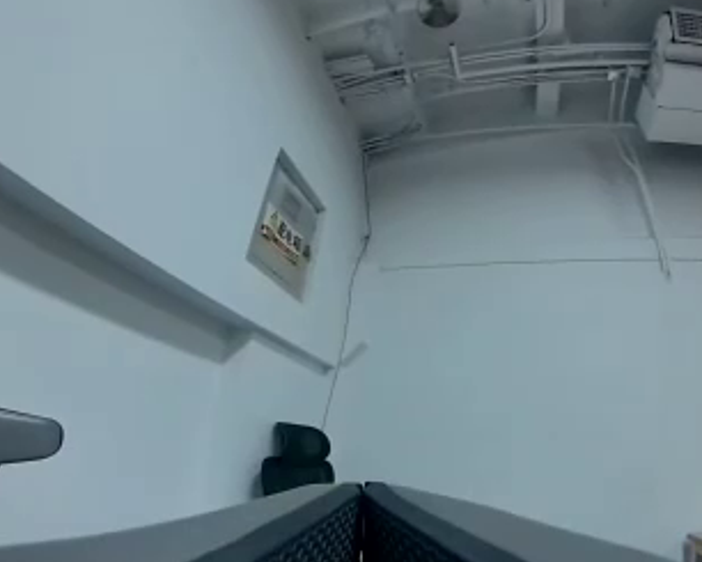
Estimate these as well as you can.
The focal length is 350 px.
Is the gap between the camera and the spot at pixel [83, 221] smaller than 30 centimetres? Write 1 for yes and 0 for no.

0

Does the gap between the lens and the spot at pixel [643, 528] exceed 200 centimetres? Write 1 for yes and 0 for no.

0

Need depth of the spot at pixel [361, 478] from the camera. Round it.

roughly 154 centimetres

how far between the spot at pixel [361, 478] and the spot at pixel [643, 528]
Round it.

roughly 133 centimetres

